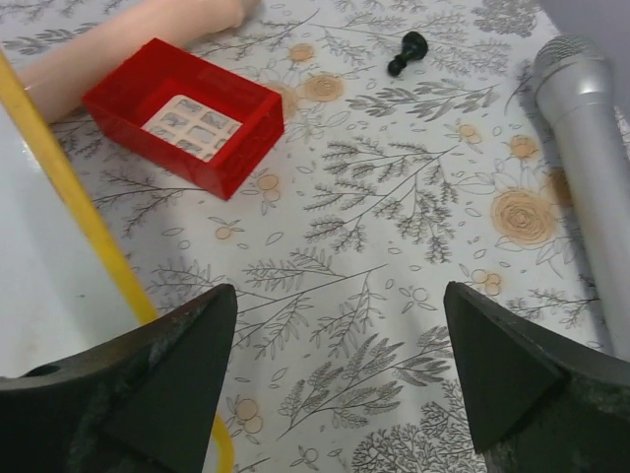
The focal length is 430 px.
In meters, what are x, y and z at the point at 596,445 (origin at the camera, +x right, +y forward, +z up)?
(0.041, 0.059, -0.031)

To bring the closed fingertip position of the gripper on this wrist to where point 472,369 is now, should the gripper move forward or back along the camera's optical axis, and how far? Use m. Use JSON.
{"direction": "back", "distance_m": 0.030}

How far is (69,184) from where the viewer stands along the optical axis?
11.8cm

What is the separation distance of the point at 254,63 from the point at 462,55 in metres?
0.157

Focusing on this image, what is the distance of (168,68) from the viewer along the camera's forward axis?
0.290 metres

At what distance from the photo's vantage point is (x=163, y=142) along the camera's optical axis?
0.798 feet

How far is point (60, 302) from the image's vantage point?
0.410ft

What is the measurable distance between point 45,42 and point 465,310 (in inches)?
13.89

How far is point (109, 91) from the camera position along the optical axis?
26.7 cm

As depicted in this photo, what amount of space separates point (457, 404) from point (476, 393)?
0.101m

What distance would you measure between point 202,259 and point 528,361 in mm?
189

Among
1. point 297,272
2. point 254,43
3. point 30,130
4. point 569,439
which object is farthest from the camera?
point 254,43

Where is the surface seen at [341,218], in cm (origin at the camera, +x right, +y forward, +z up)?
(1.6, 25.2, 1.1)

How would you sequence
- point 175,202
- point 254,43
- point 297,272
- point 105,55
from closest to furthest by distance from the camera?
point 297,272 → point 175,202 → point 105,55 → point 254,43

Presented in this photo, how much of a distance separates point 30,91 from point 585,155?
331mm

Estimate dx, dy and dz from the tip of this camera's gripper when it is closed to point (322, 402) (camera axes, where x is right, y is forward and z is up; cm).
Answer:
(-0.5, 5.5, -6.0)

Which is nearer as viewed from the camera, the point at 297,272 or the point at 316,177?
the point at 297,272

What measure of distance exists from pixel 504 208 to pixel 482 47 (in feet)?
0.483

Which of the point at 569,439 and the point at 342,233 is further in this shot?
the point at 342,233

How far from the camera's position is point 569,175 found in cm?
24.7

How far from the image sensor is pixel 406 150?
0.904 ft

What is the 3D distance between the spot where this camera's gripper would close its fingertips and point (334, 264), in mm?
89

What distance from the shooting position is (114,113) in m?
0.276

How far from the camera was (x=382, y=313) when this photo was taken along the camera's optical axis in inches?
8.84

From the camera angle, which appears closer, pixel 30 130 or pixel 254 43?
pixel 30 130

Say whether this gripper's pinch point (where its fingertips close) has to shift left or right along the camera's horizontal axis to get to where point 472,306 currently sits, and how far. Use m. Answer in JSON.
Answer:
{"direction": "right", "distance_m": 0.036}

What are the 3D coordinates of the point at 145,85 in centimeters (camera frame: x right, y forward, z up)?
(-11.0, 28.5, 9.9)
